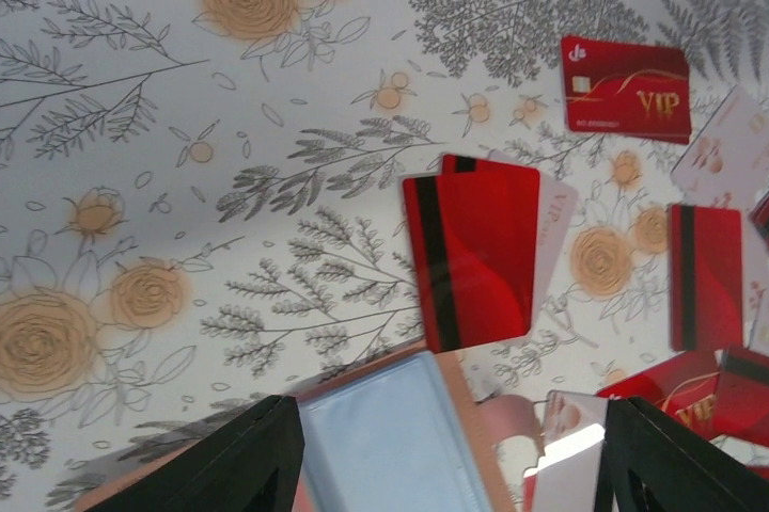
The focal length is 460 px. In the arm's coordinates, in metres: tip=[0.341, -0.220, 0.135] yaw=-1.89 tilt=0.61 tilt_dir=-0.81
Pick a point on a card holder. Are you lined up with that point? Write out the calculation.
Card holder: at (383, 443)
Spot straight below the gripper: (373, 353)
Gap right in the picture ~ 0.003 m
Gap up in the picture ~ -0.039 m
Picture right, in the arm's axes = (cos(yaw), sin(yaw)) = (cos(-1.89), sin(-1.89)) = (-0.314, -0.949)
Picture up, in the arm's axes = (-sin(yaw), cos(yaw)) = (0.949, -0.314)
Move = gap right * picture right + gap up * picture up = 0.003 * (-0.314, -0.949) + (-0.039) * (0.949, -0.314) = (-0.038, 0.009) m
New position = tip + move = (0.341, -0.220) + (-0.038, 0.009) = (0.303, -0.211) m
Distance to move = sqrt((-0.038)**2 + 0.009**2) = 0.039 m
Lined up (within 0.02 m)? 0.039 >= 0.02, so no
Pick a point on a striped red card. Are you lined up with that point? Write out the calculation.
Striped red card: at (474, 256)
Spot straight below the gripper: (373, 353)
Gap right in the picture ~ 0.050 m
Gap up in the picture ~ 0.046 m
Picture right, in the arm's axes = (cos(yaw), sin(yaw)) = (cos(-1.89), sin(-1.89)) = (-0.314, -0.949)
Picture up, in the arm's axes = (-sin(yaw), cos(yaw)) = (0.949, -0.314)
Move = gap right * picture right + gap up * picture up = 0.050 * (-0.314, -0.949) + 0.046 * (0.949, -0.314) = (0.028, -0.062) m
New position = tip + move = (0.341, -0.220) + (0.028, -0.062) = (0.369, -0.282) m
Distance to move = sqrt(0.028**2 + (-0.062)**2) = 0.068 m
Lined up (within 0.02 m)? 0.068 >= 0.02, so no
